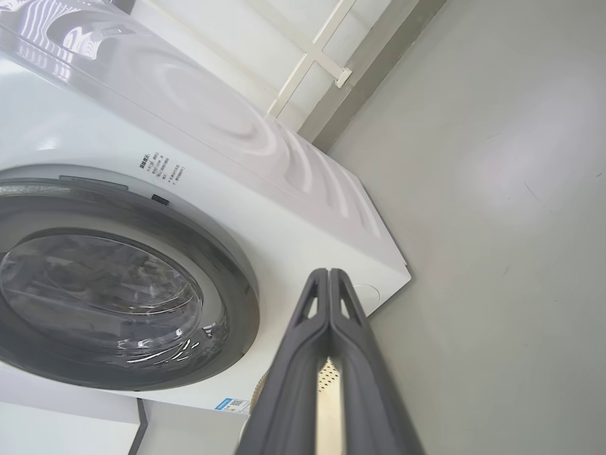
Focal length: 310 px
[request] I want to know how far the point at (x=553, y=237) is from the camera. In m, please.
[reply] 0.390m
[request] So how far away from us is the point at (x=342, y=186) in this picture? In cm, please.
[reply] 67.8cm
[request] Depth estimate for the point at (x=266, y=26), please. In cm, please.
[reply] 102.5cm
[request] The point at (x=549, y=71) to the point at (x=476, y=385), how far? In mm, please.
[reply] 535mm
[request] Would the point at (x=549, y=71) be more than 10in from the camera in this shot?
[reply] yes
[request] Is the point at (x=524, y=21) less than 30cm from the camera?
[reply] no
